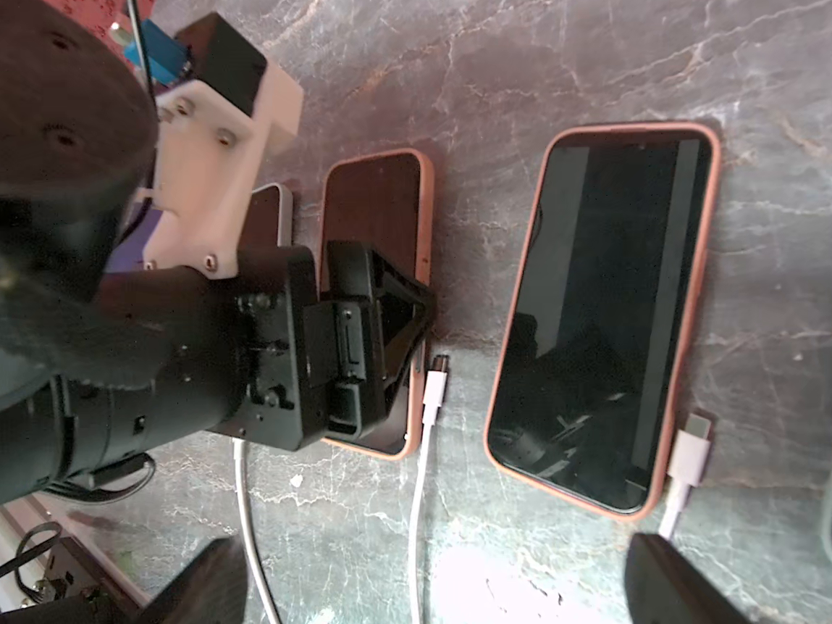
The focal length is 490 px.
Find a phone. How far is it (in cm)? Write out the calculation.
Position in the image: (579, 419)
Edge pixels: (566, 498), (637, 124)
Size in pixels = √((637 − 566)² + (498 − 124)²) = 381 px
Real size ≈ 15.2 cm
Distance from the camera = focal length × real size / size in pixels = 490 × 15.2 / 381 = 19.5 cm
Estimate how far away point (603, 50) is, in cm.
24.2
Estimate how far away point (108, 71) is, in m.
0.104
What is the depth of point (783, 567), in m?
0.163
